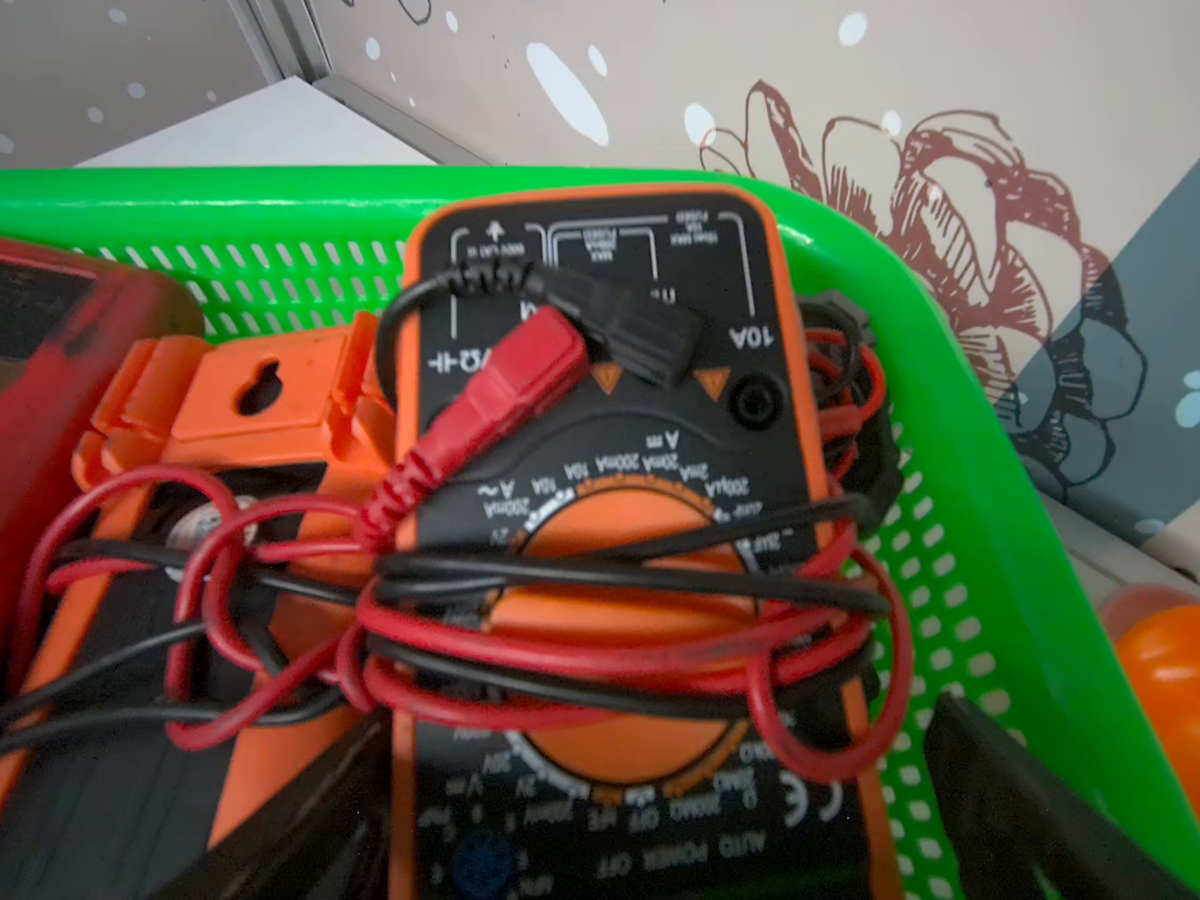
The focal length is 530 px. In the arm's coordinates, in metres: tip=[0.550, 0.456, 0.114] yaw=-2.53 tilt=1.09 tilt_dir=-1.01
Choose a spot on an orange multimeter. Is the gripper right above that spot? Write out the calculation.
Orange multimeter: pixel (626, 806)
Spot straight below the gripper: (672, 724)
Gap right in the picture ≈ -0.007 m
Gap up in the picture ≈ -0.012 m
Picture right, in the arm's axes = (cos(yaw), sin(yaw)) = (cos(-2.53), sin(-2.53)) = (-0.819, -0.574)
Picture up, in the arm's axes = (-sin(yaw), cos(yaw)) = (0.574, -0.819)
Move = gap right × picture right + gap up × picture up = -0.007 × (-0.819, -0.574) + (-0.012) × (0.574, -0.819) = (-0.001, 0.014) m
Target = tip + move = (0.550, 0.456) + (-0.001, 0.014) = (0.549, 0.470) m
Distance to move = √((-0.001)² + 0.014²) = 0.014 m
Lined up (within 0.02 m)? 0.014 < 0.02, so yes
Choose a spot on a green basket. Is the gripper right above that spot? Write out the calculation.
Green basket: pixel (280, 244)
Spot straight below the gripper: (672, 724)
Gap right in the picture ≈ -0.122 m
Gap up in the picture ≈ 0.122 m
Picture right, in the arm's axes = (cos(yaw), sin(yaw)) = (cos(-2.53), sin(-2.53)) = (-0.819, -0.574)
Picture up, in the arm's axes = (-sin(yaw), cos(yaw)) = (0.574, -0.819)
Move = gap right × picture right + gap up × picture up = -0.122 × (-0.819, -0.574) + 0.122 × (0.574, -0.819) = (0.170, -0.030) m
Target = tip + move = (0.550, 0.456) + (0.170, -0.030) = (0.720, 0.426) m
Distance to move = √(0.170² + (-0.030)²) = 0.173 m
Lined up (within 0.02 m)? 0.173 ≥ 0.02, so no
